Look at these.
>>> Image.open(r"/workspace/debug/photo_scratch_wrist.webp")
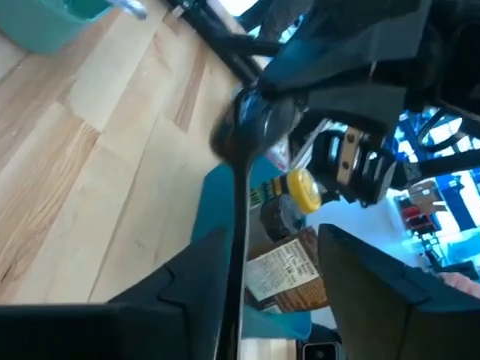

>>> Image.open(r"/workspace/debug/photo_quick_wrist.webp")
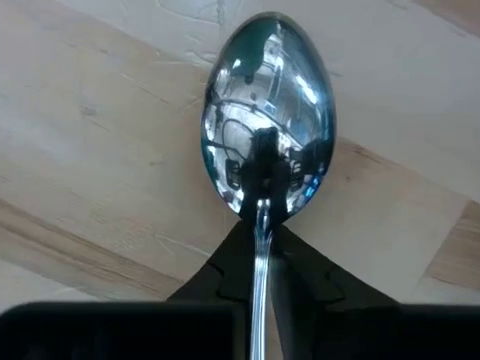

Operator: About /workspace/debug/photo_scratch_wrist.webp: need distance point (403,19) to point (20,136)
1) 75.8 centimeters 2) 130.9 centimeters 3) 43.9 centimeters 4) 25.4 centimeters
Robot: 4
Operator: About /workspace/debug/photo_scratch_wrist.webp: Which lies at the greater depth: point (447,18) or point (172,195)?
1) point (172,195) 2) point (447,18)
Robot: 1
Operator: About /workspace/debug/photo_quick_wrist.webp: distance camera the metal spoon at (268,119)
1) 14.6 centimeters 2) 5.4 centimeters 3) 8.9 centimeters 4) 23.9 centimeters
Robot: 3
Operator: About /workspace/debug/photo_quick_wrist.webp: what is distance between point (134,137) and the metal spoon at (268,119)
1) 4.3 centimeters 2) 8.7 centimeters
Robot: 1
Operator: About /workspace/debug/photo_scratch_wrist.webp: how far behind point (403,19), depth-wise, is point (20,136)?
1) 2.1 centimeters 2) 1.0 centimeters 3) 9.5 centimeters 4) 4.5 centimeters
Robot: 3
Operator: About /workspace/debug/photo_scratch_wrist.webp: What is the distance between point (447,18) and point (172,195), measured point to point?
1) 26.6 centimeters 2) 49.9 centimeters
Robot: 1
